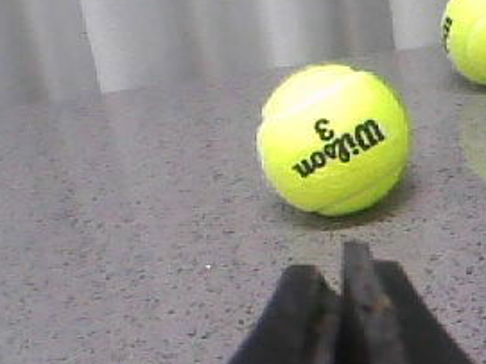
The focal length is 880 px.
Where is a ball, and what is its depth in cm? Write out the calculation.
Pixel: (332, 138)
Endpoints: (332, 65), (332, 216)
Span in the image = 216 - 65 = 151 px
Physical span: about 6.6 cm
Depth = focal length * physical span / span in the image = 880 * 6.6 / 151 = 38.5 cm
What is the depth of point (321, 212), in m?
0.385
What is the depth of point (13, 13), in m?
0.675
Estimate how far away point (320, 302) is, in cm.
10.9
